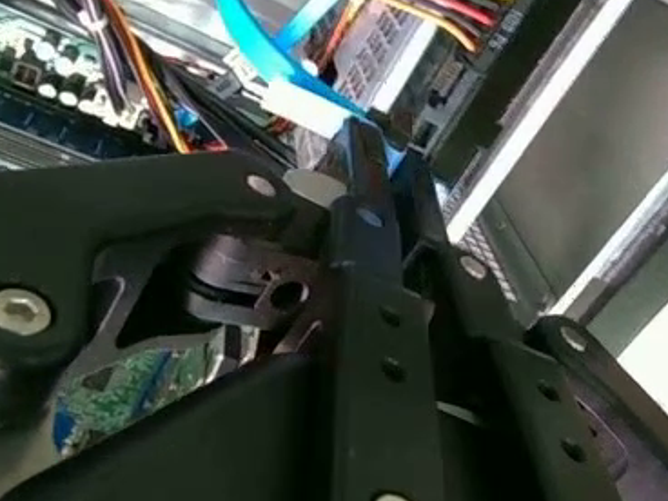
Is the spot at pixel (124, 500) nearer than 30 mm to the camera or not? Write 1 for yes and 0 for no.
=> 0
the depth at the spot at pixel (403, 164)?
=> approximately 154 mm
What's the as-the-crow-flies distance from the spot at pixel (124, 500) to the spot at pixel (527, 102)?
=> approximately 165 mm
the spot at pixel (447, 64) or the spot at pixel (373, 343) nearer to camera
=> the spot at pixel (373, 343)
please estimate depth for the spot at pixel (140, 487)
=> approximately 65 mm
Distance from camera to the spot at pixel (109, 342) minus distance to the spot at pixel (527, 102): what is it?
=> approximately -102 mm
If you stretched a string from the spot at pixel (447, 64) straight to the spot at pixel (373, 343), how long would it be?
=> approximately 125 mm
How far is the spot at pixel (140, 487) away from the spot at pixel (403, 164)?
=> approximately 103 mm
